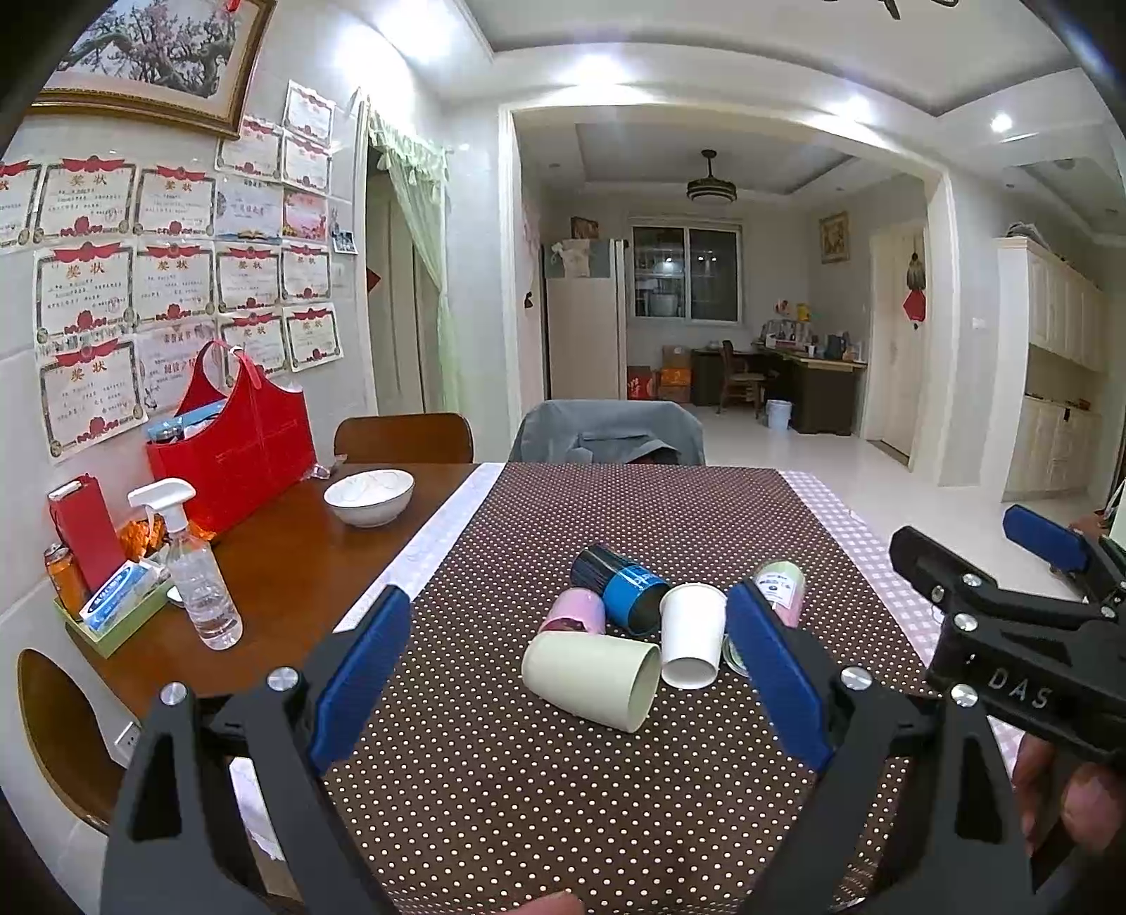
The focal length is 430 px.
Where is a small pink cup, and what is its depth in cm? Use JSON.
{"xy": [576, 611], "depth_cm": 40.0}
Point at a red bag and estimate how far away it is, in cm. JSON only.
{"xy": [255, 449], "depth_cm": 75.6}
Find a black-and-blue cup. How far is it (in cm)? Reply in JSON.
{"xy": [631, 592], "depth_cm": 42.3}
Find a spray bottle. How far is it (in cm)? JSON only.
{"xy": [201, 589], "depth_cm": 37.0}
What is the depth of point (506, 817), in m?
0.24
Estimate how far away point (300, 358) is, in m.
1.15
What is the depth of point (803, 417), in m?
3.67
